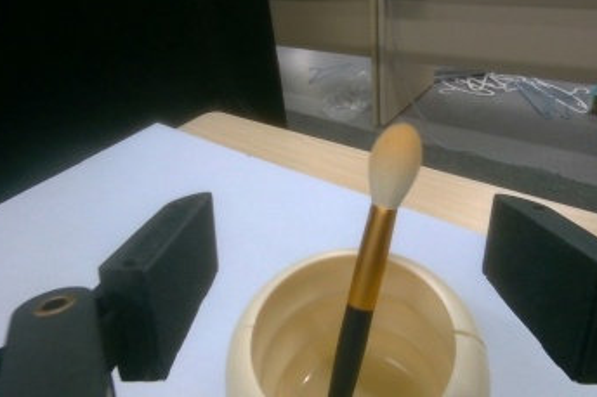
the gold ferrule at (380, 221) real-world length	4.5 cm
